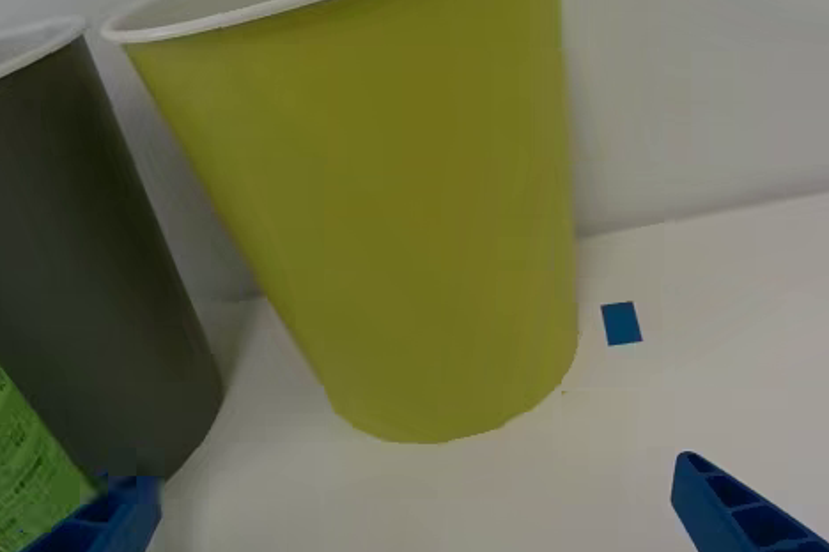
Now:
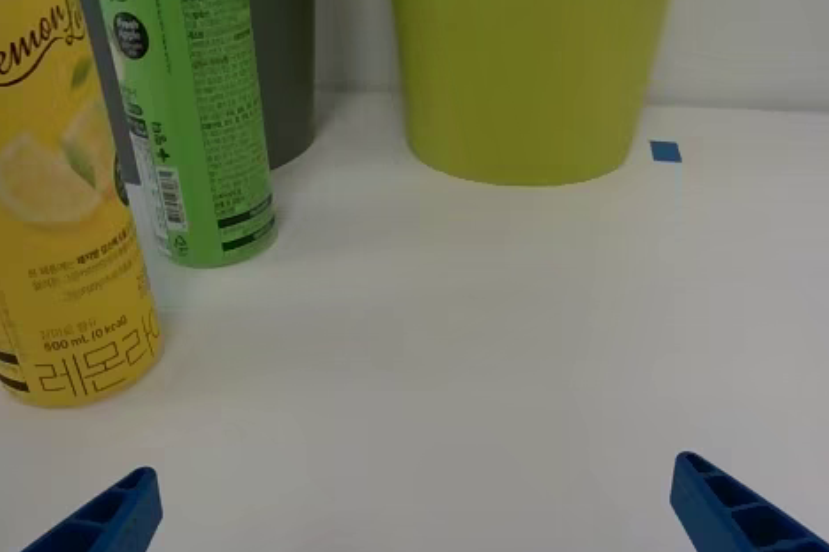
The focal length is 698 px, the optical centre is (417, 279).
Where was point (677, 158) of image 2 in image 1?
[634, 331]
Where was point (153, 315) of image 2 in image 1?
out of view
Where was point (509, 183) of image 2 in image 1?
[441, 440]
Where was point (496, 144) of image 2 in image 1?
[412, 409]
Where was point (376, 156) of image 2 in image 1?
[290, 419]
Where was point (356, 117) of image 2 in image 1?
[269, 346]
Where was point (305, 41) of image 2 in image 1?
[170, 323]
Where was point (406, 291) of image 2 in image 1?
out of view
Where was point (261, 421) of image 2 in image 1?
out of view
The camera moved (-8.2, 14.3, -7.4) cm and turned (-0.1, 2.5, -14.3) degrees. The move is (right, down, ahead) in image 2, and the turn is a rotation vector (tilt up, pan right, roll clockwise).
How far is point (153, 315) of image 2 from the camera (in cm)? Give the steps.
In image 1: out of view, so can't triangulate
Depth by eye ≈ 28.3 cm
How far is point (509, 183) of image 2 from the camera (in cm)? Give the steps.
In image 1: (441, 440)
Lens distortion: small
With the camera's turn undone = (441, 440) rotated by (0.1, -2.5, 14.3) degrees = (370, 436)
Disparity in y = 436 - 183 = 253 px
Pixels from centre = 436 - 279 = 157 px
Depth = (focal length × move down - pixels from centre × move ahead) / disparity = (698 × 14.3 - 157 × (-7.4)) / 253 = (9981.4 - (-1161.8)) / 253 = 11143.2 / 253 = 44.0 cm
